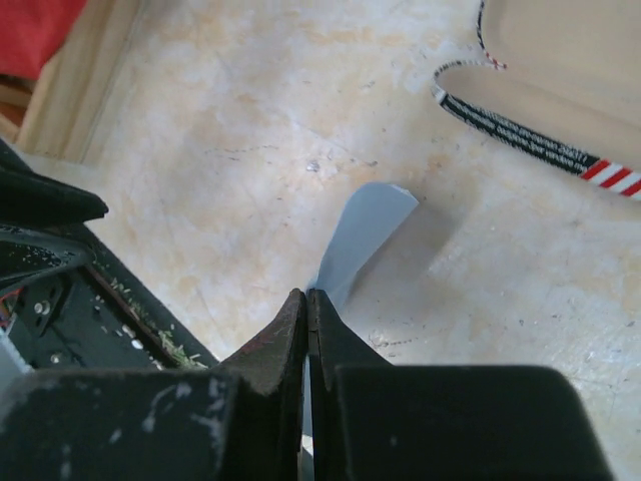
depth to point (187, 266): 13 inches.
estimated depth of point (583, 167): 7 inches.
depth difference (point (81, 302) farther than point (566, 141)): 6 inches.
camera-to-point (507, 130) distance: 7 inches.
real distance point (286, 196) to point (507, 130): 6 inches.
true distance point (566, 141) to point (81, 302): 16 inches.
